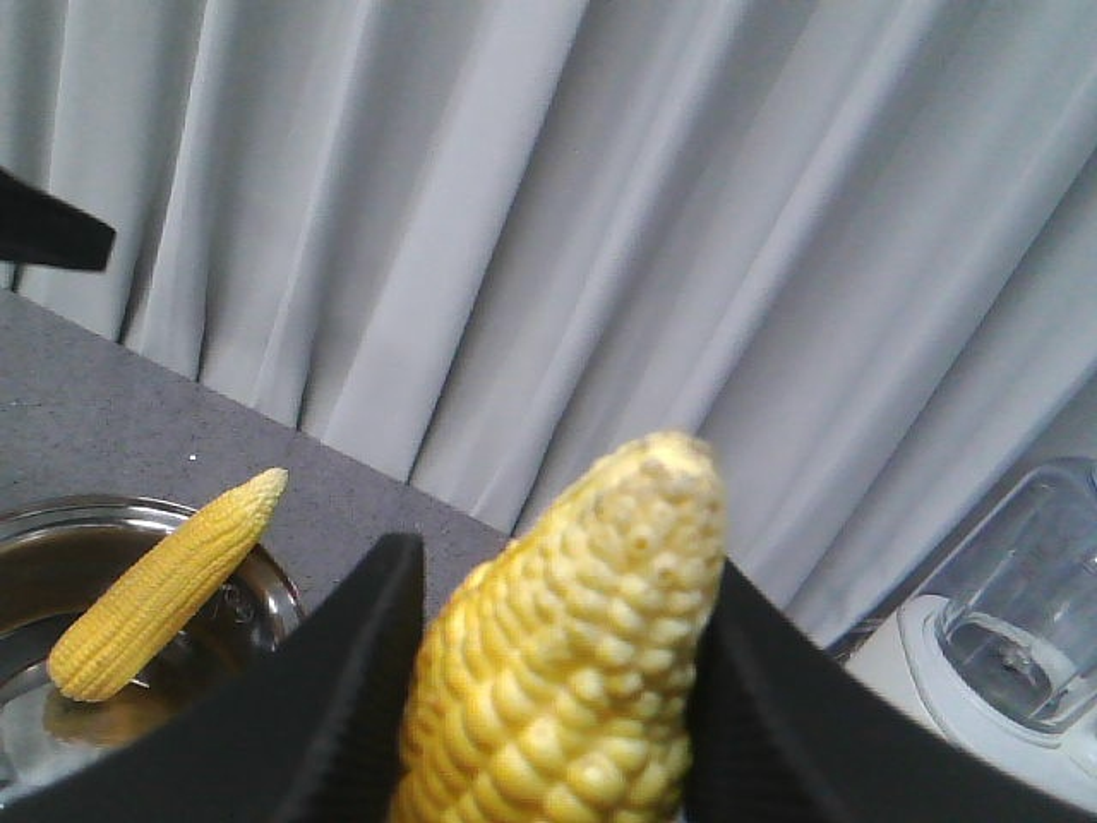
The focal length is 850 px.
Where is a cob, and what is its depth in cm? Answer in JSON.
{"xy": [554, 676], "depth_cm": 9.1}
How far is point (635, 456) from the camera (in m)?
0.098
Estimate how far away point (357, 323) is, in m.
0.843
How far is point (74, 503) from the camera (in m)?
0.569
